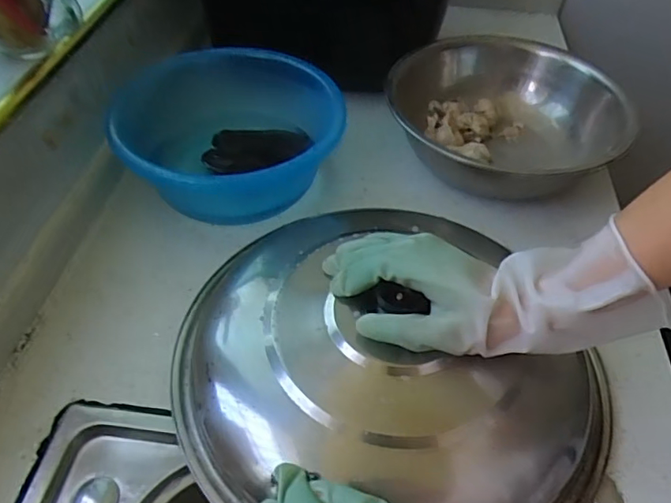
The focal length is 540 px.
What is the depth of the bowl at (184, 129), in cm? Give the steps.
Edges: (105, 132), (344, 132)
Physical size ≈ 26.8 cm
Size in pixels = 344 - 105 = 239 px
Depth = focal length * physical size / size in pixels = 540 * 26.8 / 239 = 60.6 cm
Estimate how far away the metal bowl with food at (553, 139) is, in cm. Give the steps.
Edges: (393, 116), (636, 118)
Physical size ≈ 29.1 cm
Size in pixels = sqrt((636 - 393)^2 + (118 - 116)^2) = 243 px
Depth = focal length * physical size / size in pixels = 540 * 29.1 / 243 = 64.7 cm
